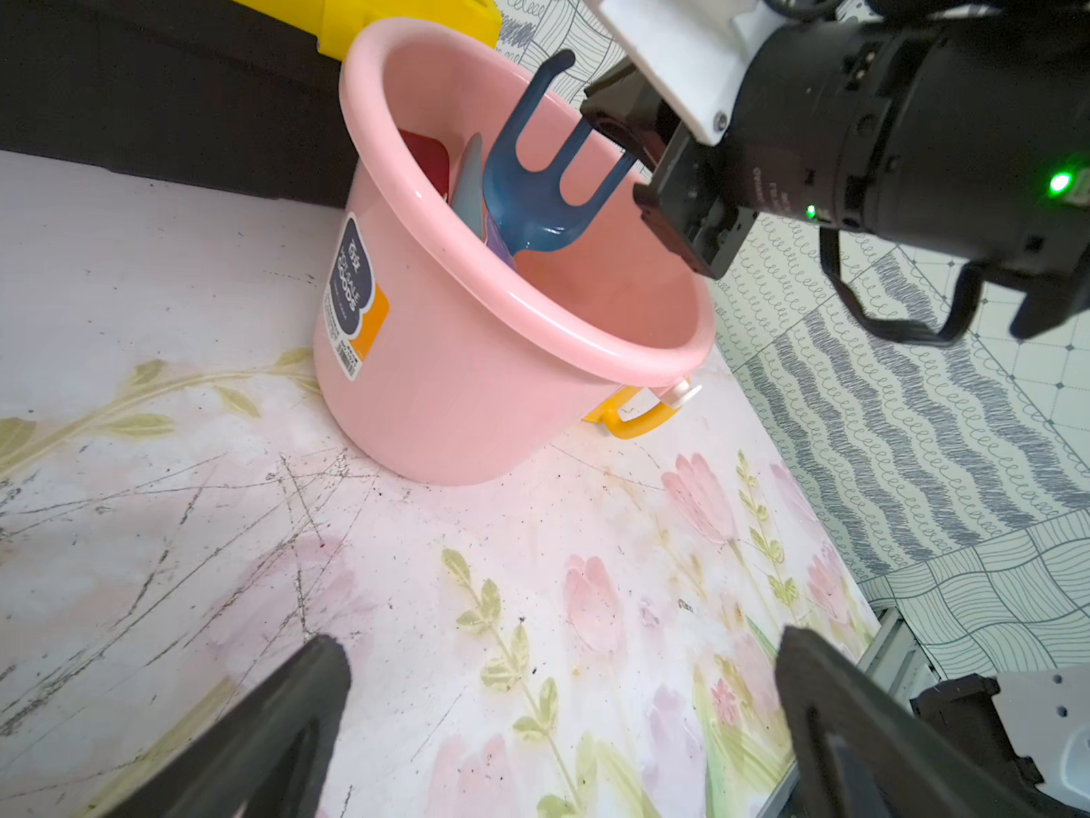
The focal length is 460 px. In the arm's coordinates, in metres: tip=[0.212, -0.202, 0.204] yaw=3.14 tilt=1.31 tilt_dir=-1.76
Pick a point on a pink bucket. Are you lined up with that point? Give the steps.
Pink bucket: at (496, 353)
Where the gripper would land if lowered vertically: (328, 778)
Error right in the image ≈ -0.009 m, after correcting for the viewing angle (in raw pixels, the point is right of the landing spot)
Error up in the image ≈ 0.119 m
Image right, in the arm's axes = (cos(yaw), sin(yaw)) = (cos(3.14), sin(3.14)) = (-1.000, 0.002)
Image up, in the arm's axes = (-sin(yaw), cos(yaw)) = (-0.002, -1.000)
Move = error right * image right + error up * image up = -0.009 * (-1.000, 0.002) + 0.119 * (-0.002, -1.000) = (0.009, -0.119) m
Goal = tip + move = (0.212, -0.202) + (0.009, -0.119) = (0.221, -0.321) m
Distance to move = sqrt(0.009^2 + (-0.119)^2) = 0.119 m
Lined up (within 0.02 m)? 0.119 >= 0.02, so no
